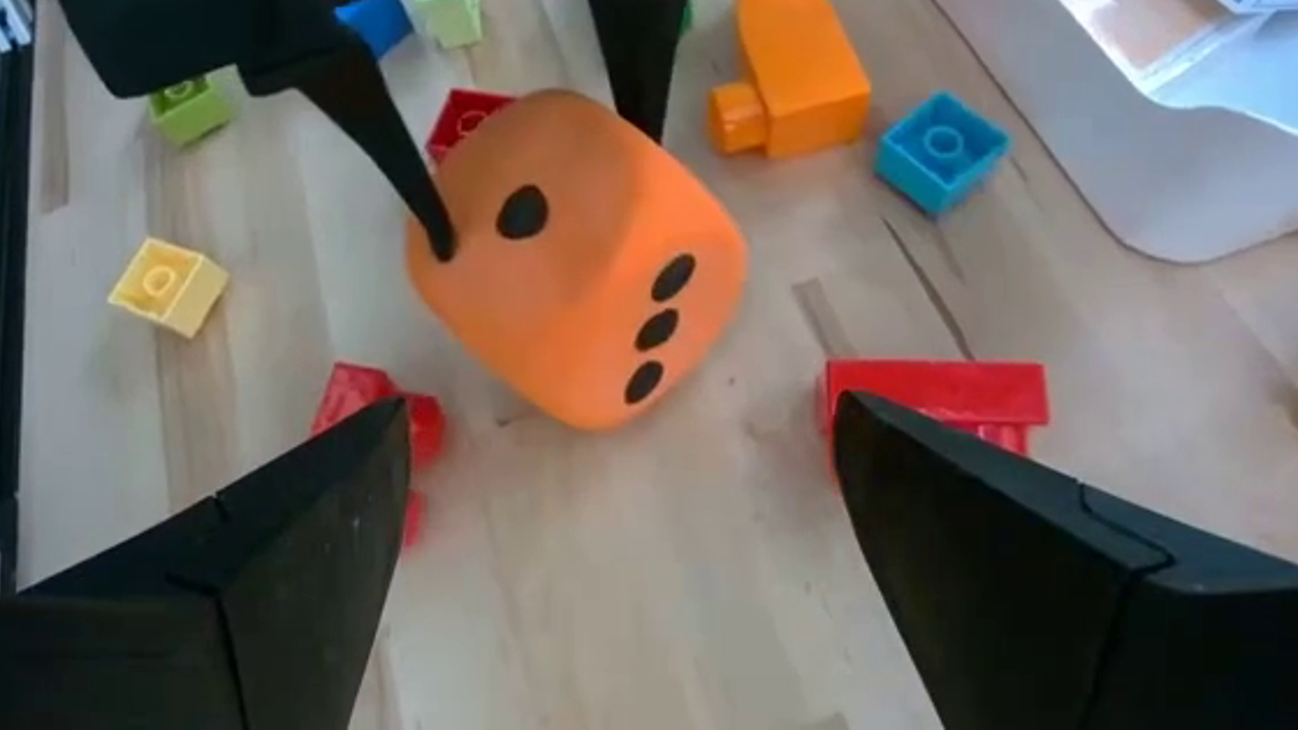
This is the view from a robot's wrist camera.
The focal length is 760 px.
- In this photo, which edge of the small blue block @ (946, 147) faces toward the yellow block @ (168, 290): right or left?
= left
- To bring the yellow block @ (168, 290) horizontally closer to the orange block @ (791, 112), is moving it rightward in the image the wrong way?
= no
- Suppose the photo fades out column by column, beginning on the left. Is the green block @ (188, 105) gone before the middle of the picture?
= yes
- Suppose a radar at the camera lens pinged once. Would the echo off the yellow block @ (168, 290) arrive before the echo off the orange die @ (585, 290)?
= no
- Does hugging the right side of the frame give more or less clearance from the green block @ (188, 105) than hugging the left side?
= more
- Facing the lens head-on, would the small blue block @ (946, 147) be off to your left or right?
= left
